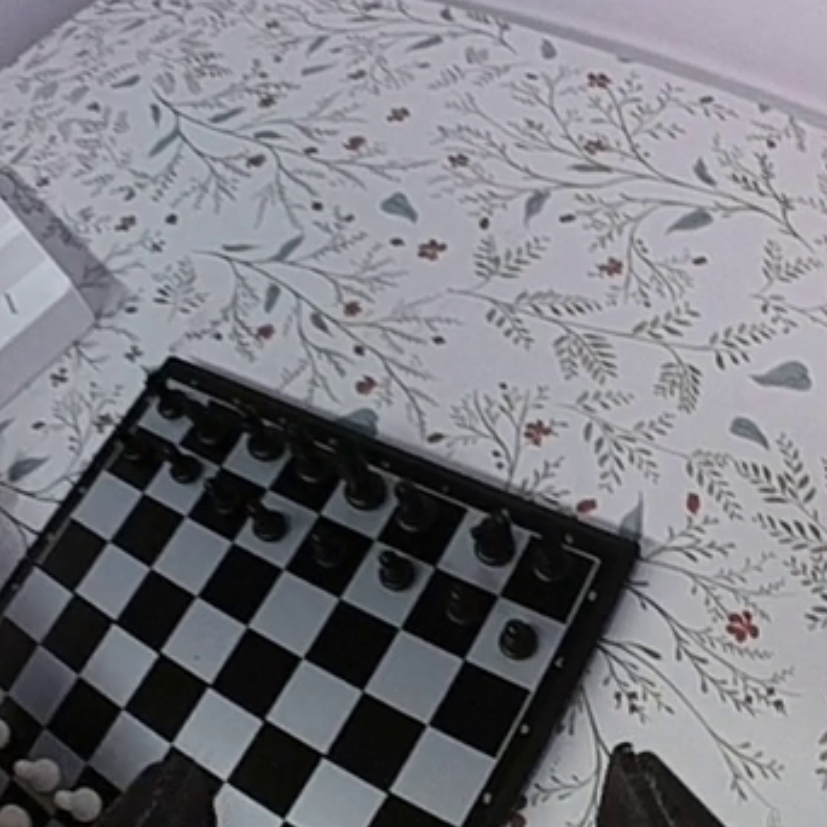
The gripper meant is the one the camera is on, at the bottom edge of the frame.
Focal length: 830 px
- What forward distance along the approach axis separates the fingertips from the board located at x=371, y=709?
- around 17 centimeters
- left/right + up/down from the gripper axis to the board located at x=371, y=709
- left 1 centimeter, then down 18 centimeters
